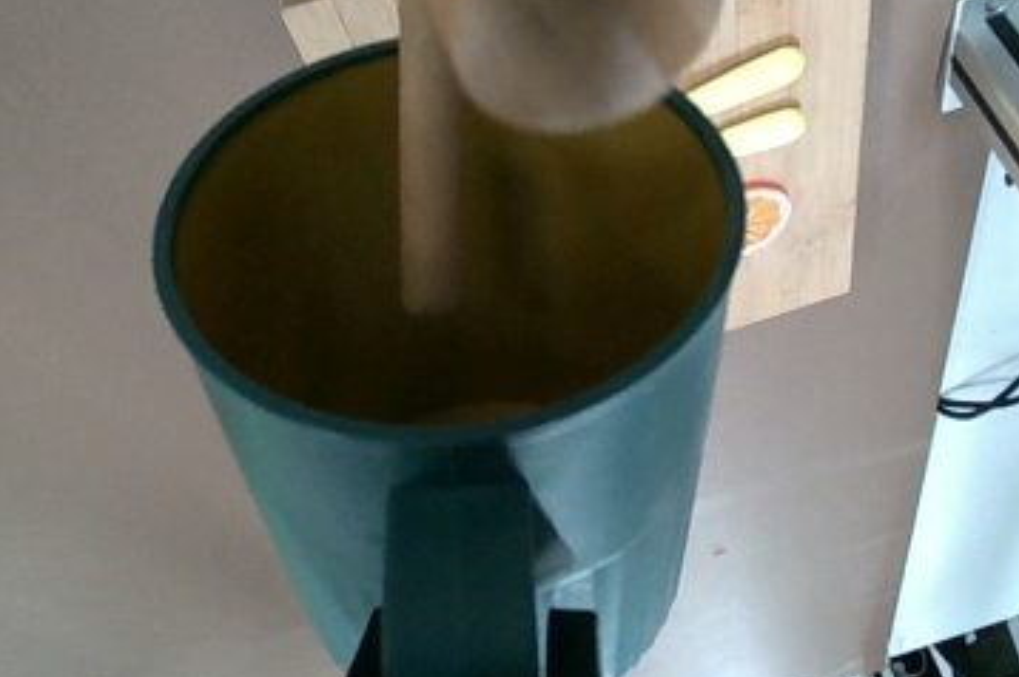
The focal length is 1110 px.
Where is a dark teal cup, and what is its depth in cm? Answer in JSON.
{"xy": [468, 470], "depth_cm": 13.9}
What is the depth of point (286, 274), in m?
0.189
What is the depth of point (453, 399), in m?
0.205
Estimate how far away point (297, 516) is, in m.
0.156
